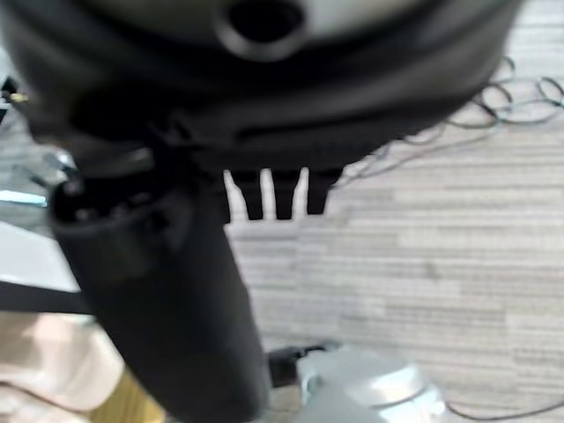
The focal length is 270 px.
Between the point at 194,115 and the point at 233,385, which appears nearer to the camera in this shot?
the point at 194,115

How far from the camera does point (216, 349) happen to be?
2.56 inches

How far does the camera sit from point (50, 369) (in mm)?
252

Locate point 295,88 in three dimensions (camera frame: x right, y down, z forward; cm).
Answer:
(0.3, -2.2, 4.6)

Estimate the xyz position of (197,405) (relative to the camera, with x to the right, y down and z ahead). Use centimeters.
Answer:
(-2.3, 5.1, 7.3)

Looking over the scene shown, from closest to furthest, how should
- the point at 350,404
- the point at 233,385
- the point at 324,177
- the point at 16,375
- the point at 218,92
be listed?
1. the point at 218,92
2. the point at 233,385
3. the point at 324,177
4. the point at 350,404
5. the point at 16,375

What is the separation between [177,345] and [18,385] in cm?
32.2

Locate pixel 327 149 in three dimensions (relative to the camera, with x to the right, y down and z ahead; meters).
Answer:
(0.010, -0.015, 0.059)

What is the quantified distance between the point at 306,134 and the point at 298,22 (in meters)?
0.018

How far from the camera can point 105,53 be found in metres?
0.039

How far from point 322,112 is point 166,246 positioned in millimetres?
38

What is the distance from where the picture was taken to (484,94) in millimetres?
595

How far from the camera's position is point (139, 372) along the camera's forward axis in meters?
0.067

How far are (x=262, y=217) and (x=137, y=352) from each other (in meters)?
0.089

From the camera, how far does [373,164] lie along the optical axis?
59.8 cm

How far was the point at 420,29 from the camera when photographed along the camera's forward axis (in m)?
0.042

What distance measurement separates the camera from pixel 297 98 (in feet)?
0.153

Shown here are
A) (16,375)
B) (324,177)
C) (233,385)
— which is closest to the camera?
(233,385)

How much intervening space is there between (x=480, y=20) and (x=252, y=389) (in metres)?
0.100

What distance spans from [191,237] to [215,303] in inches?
0.70

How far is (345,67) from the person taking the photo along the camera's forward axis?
0.146 ft

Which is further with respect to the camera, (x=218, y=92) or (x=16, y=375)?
(x=16, y=375)
